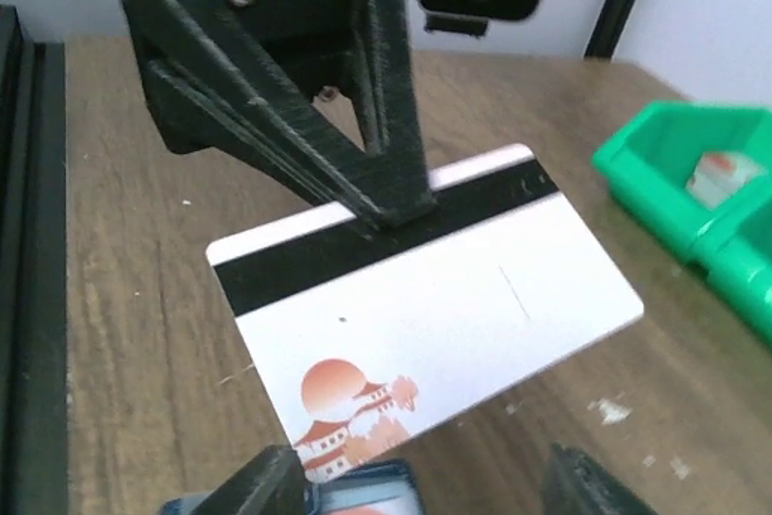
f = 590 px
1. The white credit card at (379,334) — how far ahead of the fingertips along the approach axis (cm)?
about 3.1 centimetres
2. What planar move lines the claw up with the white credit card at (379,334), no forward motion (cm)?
left by 0.9 centimetres, up by 0.9 centimetres
